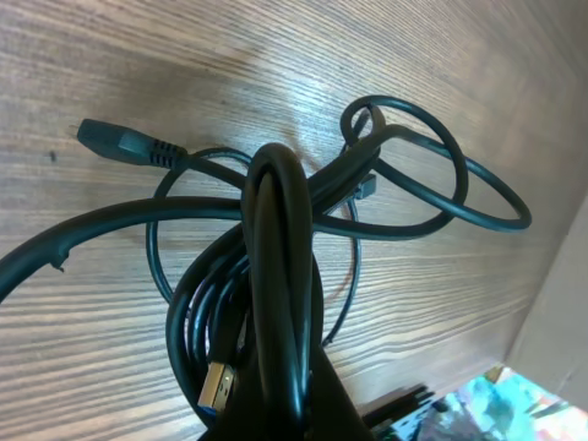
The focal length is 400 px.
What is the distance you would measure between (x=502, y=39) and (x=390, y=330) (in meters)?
0.324

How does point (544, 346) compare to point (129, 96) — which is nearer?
point (129, 96)

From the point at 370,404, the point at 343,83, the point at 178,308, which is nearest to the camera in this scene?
the point at 178,308

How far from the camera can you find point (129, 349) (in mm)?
243

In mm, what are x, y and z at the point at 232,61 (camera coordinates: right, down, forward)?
(-33, -86, 215)

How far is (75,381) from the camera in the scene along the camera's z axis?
0.228 meters

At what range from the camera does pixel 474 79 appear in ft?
1.219

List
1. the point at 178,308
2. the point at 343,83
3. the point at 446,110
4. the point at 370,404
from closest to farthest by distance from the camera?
the point at 178,308
the point at 343,83
the point at 446,110
the point at 370,404

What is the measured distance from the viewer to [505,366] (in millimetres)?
884

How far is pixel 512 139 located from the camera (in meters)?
0.472

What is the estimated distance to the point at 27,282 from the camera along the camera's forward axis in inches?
7.54

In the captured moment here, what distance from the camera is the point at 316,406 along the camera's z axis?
0.208 feet

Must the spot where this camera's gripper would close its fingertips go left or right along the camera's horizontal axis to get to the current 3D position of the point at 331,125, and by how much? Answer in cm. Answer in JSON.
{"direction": "right", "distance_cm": 2.7}

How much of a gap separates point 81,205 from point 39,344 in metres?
0.080

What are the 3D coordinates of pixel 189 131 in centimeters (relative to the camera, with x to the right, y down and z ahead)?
(-5.7, -4.8, 21.5)

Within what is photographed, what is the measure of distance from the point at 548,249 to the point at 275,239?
0.837 m

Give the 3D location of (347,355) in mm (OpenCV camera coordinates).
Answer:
(56, 143, 419)

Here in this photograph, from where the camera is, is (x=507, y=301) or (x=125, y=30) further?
(x=507, y=301)

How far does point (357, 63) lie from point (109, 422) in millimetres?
289

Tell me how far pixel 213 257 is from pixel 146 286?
13.6 centimetres

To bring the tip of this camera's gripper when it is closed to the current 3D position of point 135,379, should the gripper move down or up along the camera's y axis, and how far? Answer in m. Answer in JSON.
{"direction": "down", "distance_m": 0.068}

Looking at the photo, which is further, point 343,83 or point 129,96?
point 343,83

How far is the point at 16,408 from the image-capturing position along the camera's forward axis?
0.212m

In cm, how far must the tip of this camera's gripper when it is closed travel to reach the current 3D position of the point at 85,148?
14.9

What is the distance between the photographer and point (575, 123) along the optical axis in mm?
583

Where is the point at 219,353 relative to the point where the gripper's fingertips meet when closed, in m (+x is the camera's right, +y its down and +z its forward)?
(-0.020, 0.003, 0.014)

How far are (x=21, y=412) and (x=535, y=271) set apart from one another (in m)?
0.820
